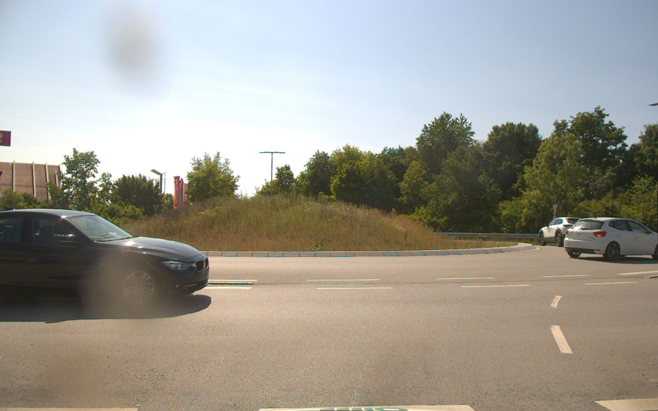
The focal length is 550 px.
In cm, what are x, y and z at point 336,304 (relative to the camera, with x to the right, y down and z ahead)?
(3, 156, 882)

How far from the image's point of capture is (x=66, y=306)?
28.2 feet

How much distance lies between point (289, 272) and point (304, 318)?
567 cm

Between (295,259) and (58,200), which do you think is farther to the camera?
(58,200)

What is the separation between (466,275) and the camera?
13.1 metres

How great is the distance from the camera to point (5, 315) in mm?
7775

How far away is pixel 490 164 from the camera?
6929 centimetres

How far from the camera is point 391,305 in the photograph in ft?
28.6

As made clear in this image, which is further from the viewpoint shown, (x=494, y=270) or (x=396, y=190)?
(x=396, y=190)

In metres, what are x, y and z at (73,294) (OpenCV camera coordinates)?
(-3.87, 1.31, 8.21)

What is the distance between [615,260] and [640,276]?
16.6ft

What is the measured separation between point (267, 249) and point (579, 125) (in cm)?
5214

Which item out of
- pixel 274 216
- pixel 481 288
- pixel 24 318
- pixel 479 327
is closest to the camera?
pixel 479 327

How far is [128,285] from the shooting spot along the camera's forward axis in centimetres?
825

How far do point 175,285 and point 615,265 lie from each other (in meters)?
13.0

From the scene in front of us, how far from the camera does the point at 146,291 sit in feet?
27.0

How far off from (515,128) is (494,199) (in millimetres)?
16747

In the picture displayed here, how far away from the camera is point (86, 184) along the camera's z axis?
195 feet

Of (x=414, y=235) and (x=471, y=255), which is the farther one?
(x=414, y=235)

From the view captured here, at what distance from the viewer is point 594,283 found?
38.8 feet

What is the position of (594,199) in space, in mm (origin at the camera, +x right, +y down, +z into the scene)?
(22762, -243, 48396)

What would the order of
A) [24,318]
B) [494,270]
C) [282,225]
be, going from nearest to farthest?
1. [24,318]
2. [494,270]
3. [282,225]

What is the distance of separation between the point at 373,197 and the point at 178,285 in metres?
61.8
